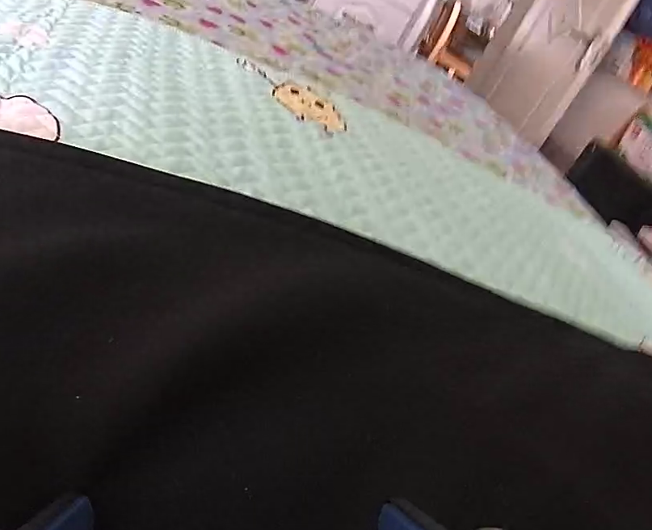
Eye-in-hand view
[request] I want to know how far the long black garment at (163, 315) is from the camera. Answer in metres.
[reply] roughly 0.194 metres
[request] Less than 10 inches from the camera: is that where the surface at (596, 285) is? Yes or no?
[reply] no
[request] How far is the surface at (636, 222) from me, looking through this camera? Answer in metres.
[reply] roughly 1.672 metres
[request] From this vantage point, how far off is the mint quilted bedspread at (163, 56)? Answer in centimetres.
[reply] roughly 45.7 centimetres
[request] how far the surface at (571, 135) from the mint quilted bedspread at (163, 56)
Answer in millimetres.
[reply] roughly 2287 millimetres
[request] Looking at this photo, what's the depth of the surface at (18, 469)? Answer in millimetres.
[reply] roughly 135 millimetres
